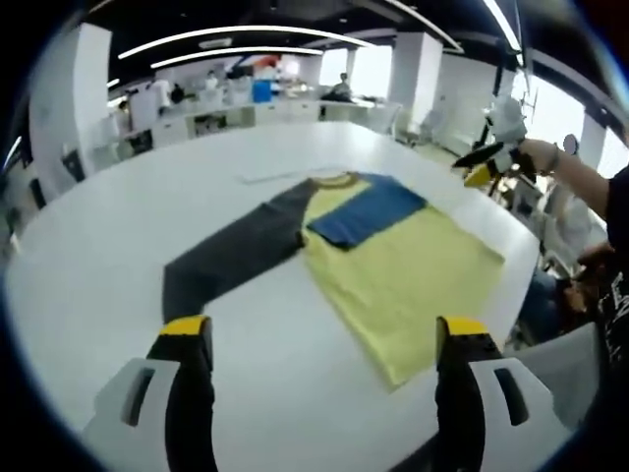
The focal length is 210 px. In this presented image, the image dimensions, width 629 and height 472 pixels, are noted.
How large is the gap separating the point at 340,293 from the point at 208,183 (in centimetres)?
41.6

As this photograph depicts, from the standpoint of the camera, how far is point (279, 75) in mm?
4560

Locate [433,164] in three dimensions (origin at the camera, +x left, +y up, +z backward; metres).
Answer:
(-0.453, 0.272, -0.731)

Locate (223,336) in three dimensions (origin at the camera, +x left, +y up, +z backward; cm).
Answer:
(11.3, -11.9, -19.7)

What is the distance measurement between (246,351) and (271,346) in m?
0.029

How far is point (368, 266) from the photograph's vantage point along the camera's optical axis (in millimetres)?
298

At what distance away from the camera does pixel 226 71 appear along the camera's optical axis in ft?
13.522

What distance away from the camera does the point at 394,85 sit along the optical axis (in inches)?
138.30

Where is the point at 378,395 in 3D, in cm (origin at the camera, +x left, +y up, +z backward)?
(-5.8, -16.9, -16.0)

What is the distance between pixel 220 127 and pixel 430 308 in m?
4.700

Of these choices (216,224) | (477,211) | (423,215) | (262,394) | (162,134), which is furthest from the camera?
(162,134)

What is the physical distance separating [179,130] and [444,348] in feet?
7.857

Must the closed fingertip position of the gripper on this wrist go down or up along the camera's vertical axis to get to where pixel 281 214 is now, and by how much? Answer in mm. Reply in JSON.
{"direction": "up", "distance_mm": 81}

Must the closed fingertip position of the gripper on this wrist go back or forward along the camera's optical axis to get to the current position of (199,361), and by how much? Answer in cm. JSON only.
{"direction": "back", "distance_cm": 6.2}

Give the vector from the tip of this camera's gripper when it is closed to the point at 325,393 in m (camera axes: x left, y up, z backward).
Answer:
(-0.006, -0.111, -0.038)

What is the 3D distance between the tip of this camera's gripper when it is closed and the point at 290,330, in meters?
0.115

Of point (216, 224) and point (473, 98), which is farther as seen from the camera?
point (473, 98)

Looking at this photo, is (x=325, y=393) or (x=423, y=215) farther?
(x=423, y=215)

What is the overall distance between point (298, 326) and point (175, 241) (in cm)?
25.8

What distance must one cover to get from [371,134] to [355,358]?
102.7 cm

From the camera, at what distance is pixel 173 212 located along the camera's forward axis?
0.357 m

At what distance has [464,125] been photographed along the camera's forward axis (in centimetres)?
322.7

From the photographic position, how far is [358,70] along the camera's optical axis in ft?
14.129

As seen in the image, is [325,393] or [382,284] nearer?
[325,393]

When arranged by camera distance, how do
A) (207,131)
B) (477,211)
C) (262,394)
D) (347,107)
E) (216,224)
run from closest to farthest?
1. (262,394)
2. (216,224)
3. (477,211)
4. (347,107)
5. (207,131)

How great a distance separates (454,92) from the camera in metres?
3.081

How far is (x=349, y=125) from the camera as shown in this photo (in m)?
1.081
